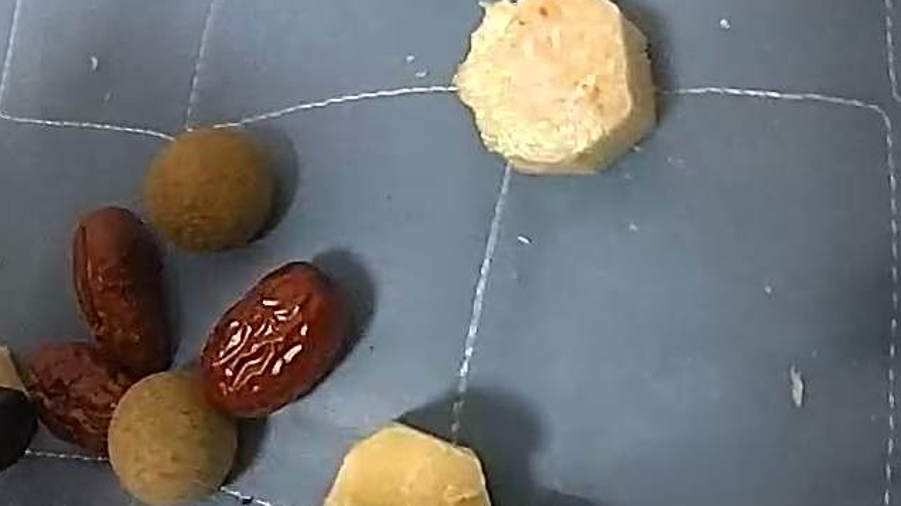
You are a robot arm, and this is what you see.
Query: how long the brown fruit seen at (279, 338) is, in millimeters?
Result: I'd say 28 millimeters.
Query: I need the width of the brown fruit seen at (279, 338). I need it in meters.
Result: About 0.018 meters, judging by the image.
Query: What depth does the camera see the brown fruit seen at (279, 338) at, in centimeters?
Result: Roughly 13.5 centimeters from the viewpoint.
